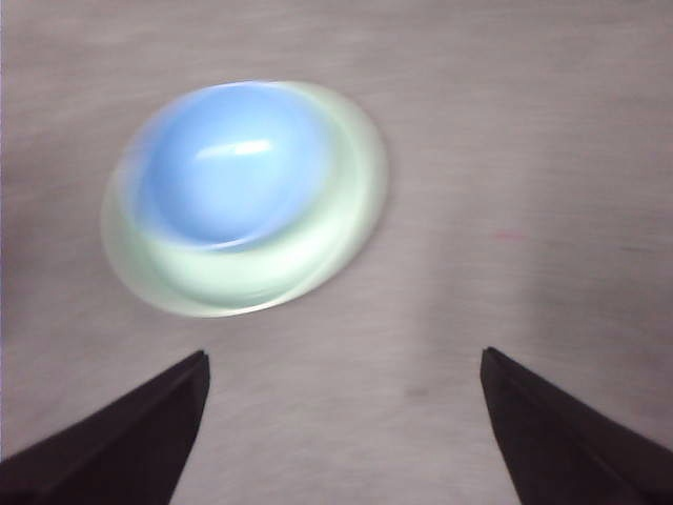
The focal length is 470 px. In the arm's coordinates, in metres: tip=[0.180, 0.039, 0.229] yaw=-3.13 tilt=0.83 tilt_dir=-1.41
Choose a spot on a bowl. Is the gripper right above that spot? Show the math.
Bowl: pixel (237, 174)
Spot straight below the gripper: (392, 435)
Offset right in the image ≈ -0.123 m
Offset up in the image ≈ 0.203 m
Image right, in the arm's axes = (cos(yaw), sin(yaw)) = (cos(-3.13), sin(-3.13)) = (-1.000, -0.012)
Image up, in the arm's axes = (-sin(yaw), cos(yaw)) = (0.012, -1.000)
Move = offset right × image right + offset up × image up = -0.123 × (-1.000, -0.012) + 0.203 × (0.012, -1.000) = (0.125, -0.202) m
Target = tip + move = (0.180, 0.039) + (0.125, -0.202) = (0.305, -0.163) m
Length of the move = √(0.125² + (-0.202)²) = 0.238 m
Lined up (within 0.02 m)? 0.238 ≥ 0.02, so no
